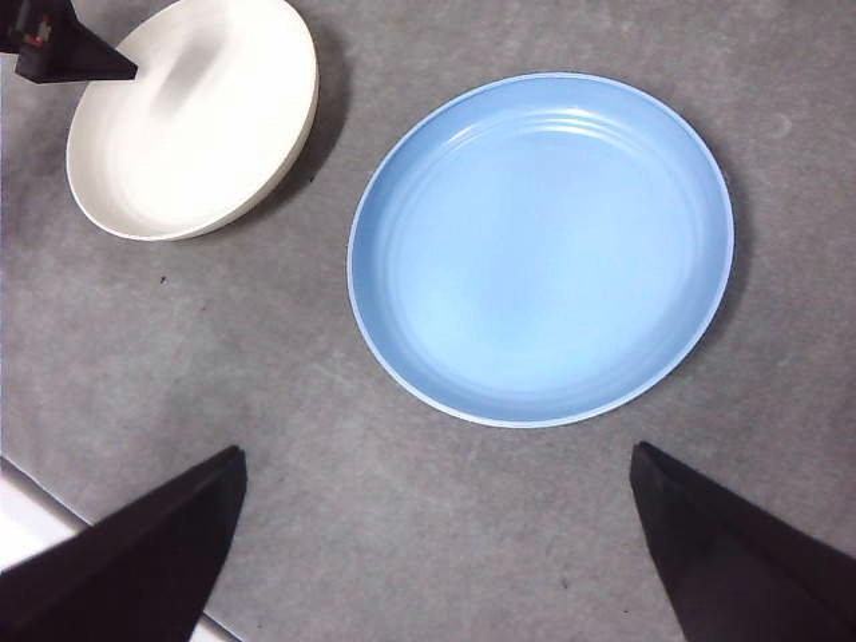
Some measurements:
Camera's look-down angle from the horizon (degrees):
65
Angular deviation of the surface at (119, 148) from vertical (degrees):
68
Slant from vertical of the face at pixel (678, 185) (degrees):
54
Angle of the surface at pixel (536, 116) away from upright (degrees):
60
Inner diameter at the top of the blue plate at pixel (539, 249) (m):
0.182
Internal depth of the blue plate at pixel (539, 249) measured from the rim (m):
0.022
